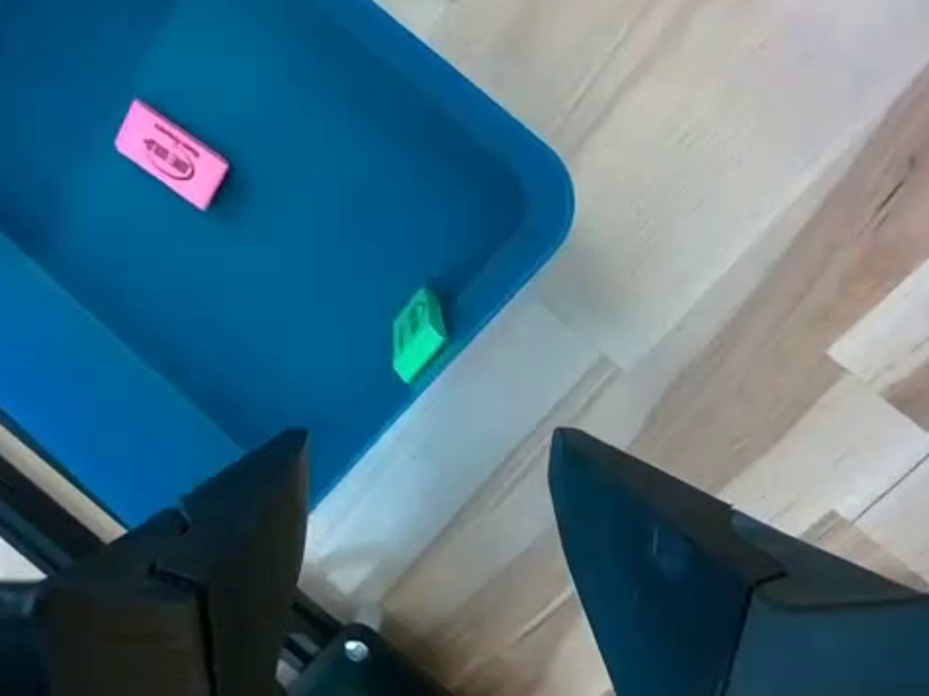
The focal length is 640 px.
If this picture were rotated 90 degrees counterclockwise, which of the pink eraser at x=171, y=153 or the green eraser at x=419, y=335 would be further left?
the pink eraser
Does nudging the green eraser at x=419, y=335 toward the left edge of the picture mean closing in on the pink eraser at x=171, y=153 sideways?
yes
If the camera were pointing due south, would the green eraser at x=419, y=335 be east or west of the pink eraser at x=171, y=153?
west
